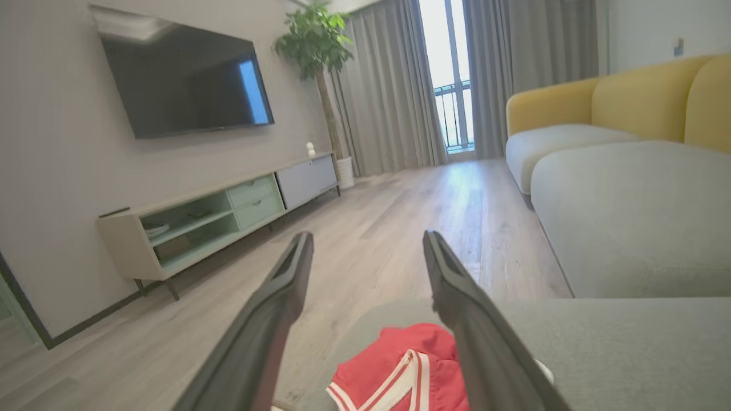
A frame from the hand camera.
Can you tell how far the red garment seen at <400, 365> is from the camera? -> Around 0.274m.
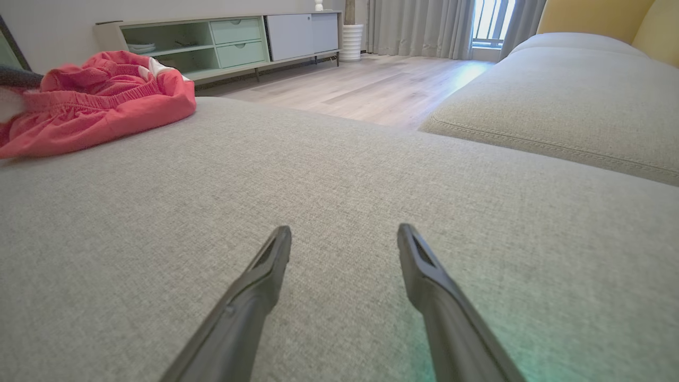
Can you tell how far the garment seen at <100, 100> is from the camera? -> Around 0.266m.
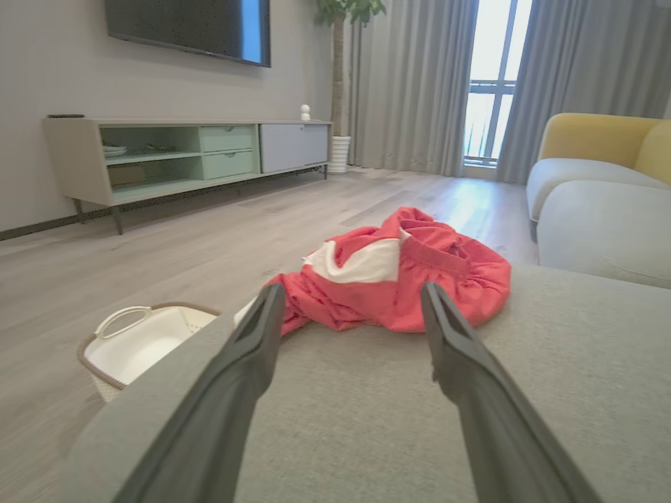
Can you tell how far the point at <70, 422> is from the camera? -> Around 0.667m.
